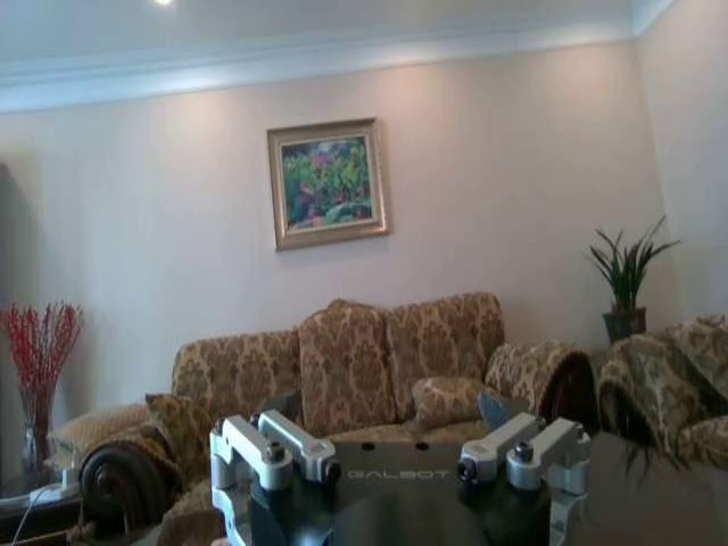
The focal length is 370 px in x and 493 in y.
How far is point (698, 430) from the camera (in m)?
1.225
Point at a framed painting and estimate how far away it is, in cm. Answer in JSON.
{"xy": [327, 182], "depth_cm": 260.9}
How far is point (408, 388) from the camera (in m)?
2.147
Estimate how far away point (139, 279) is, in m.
2.438
